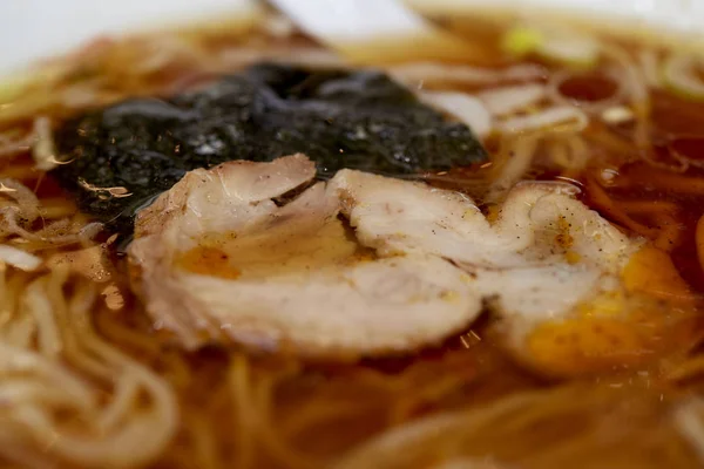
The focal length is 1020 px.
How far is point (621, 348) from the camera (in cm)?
16.0
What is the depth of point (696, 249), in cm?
17.9
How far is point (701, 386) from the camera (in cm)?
15.7
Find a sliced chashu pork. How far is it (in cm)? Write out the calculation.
Location: (374, 264)
Opposite edges: (130, 250), (665, 255)
Span in pixels = sqrt((665 - 130)**2 + (255 - 250)**2) = 535 px
Physical span ~ 9.0 cm
Distance = focal length * physical span / span in pixels = 1020 * 9.0 / 535 = 17.2 cm
